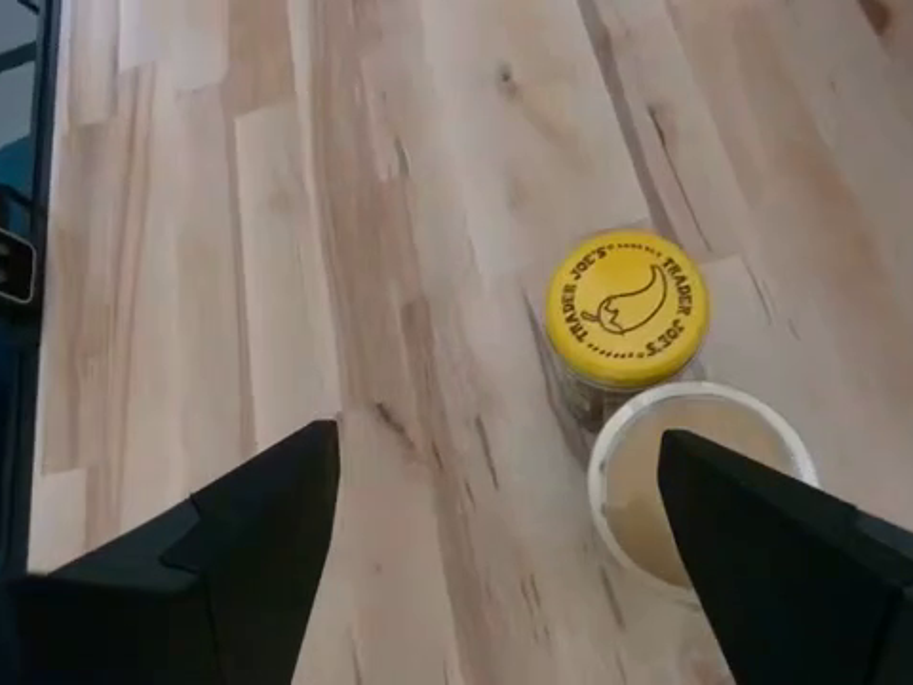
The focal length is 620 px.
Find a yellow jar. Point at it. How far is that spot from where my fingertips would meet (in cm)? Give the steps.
Where the fingertips would meet: at (505, 453), depth ≈ 10.9 cm
Yellow jar: at (626, 307), depth ≈ 18.3 cm
Forward = object depth - fingertip depth = 18.3 - 10.9 = 7.4 cm
Right of the fingertips ≈ 4.3 cm
Down from the fingertips ≈ -3.1 cm
Distance = √(forward² + right² + down²) = √(7.4² + 4.3² + (-3.1)²) = 9.1 cm
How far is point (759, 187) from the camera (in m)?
0.30
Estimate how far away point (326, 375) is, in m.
0.32
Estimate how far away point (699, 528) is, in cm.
9.3
